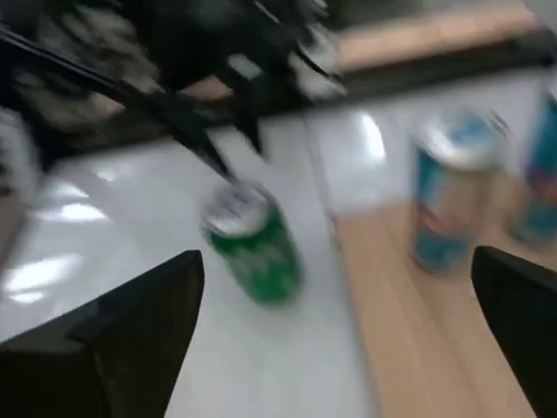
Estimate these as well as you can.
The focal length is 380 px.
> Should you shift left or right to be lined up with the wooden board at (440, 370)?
right
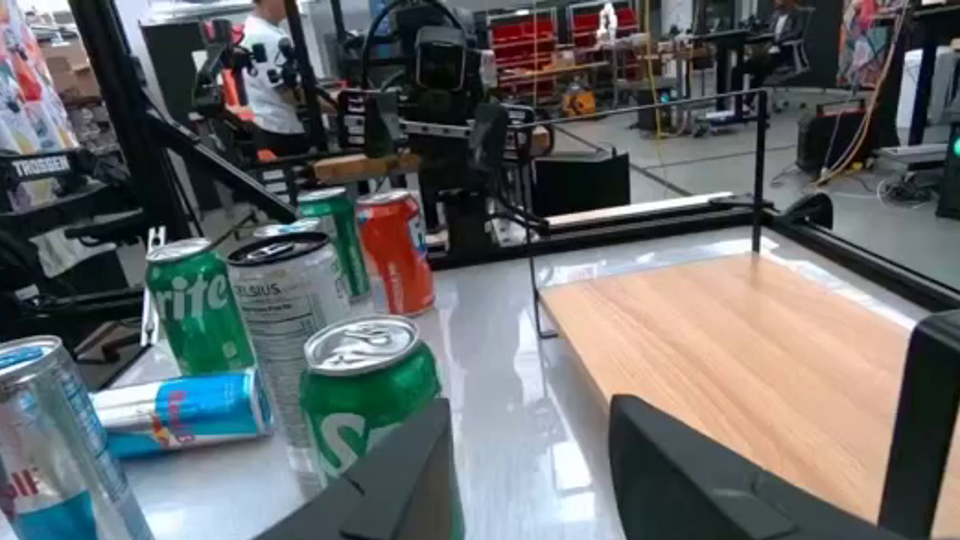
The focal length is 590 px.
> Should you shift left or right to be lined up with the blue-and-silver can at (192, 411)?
left
